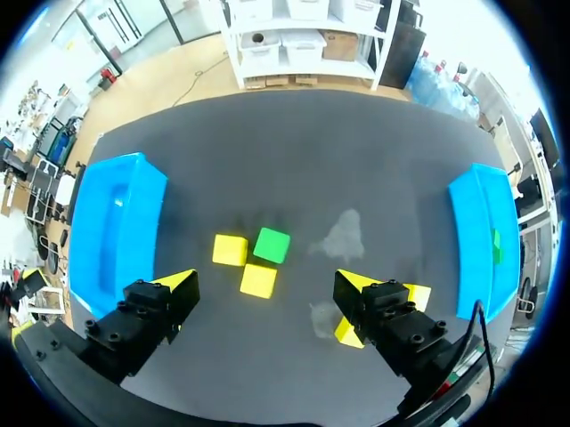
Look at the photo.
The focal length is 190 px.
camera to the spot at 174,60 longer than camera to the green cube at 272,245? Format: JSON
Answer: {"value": true}
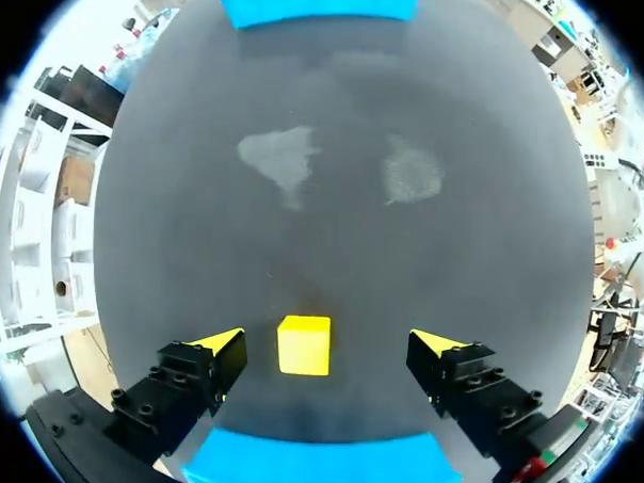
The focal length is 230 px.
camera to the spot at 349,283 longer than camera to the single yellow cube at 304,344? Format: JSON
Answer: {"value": true}
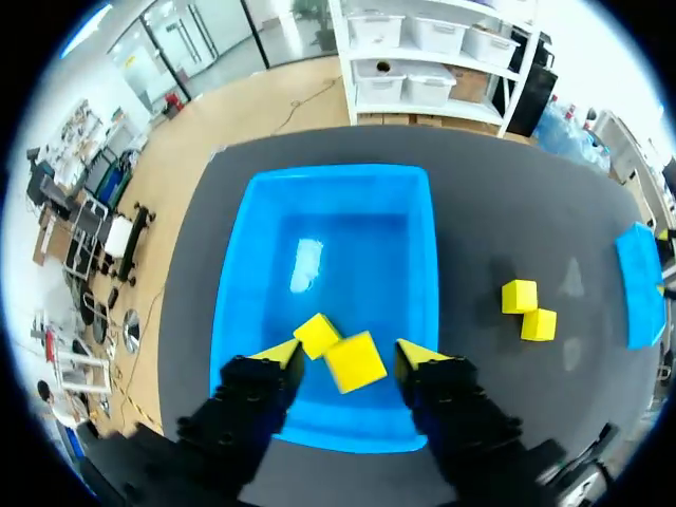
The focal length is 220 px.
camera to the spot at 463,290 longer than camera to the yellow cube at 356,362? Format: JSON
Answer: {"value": true}
